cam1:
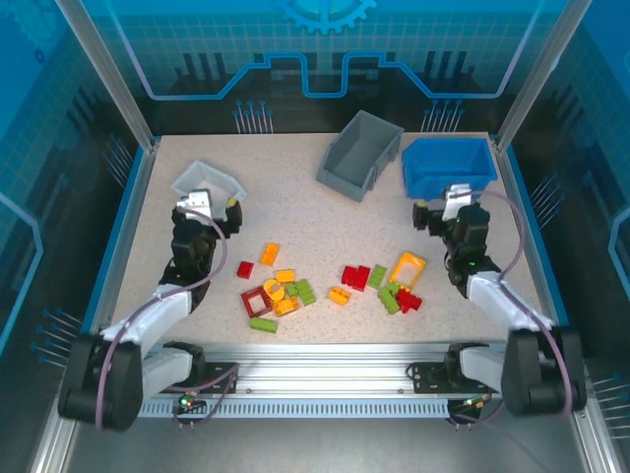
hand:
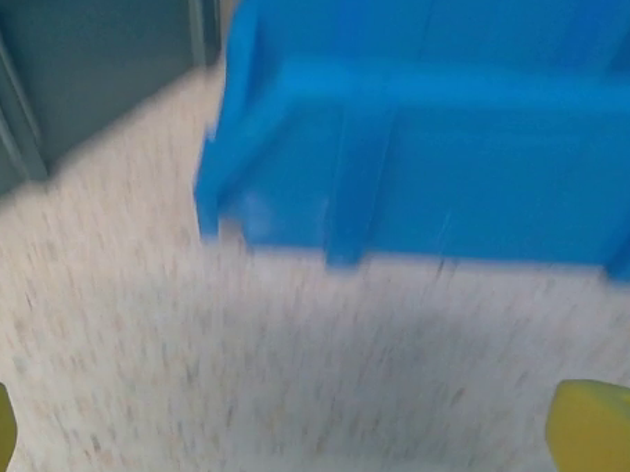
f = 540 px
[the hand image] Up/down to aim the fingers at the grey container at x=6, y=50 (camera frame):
Up.
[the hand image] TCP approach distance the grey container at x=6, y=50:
0.180 metres.
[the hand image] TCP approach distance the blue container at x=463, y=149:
0.121 metres.
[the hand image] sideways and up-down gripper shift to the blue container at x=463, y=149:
Right by 0.069 metres / up by 0.003 metres.
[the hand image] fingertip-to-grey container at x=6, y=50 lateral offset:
Left by 0.121 metres.
